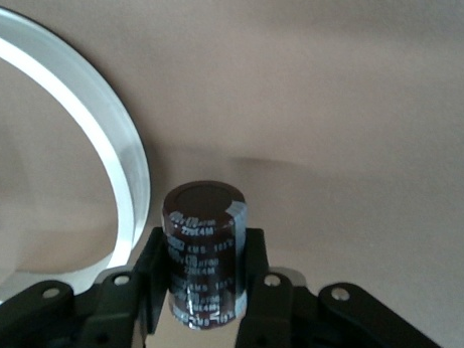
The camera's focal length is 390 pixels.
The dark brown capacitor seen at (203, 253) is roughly 2.5 cm across.
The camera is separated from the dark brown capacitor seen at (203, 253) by 12.8 cm.
